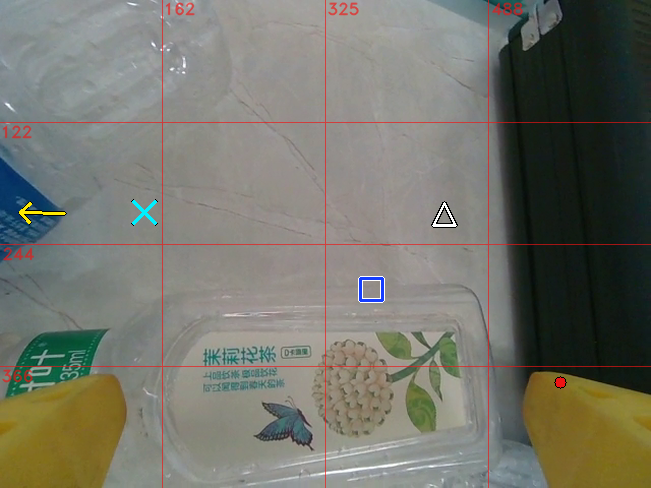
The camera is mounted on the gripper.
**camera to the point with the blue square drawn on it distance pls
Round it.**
about 18cm

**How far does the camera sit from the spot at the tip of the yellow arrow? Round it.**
about 11cm

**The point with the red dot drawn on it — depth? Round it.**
about 8cm

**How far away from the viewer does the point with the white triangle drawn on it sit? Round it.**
about 20cm

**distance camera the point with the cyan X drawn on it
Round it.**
about 15cm

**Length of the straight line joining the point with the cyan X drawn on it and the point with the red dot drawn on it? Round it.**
about 14cm

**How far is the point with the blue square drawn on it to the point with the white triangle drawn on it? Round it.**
about 5cm

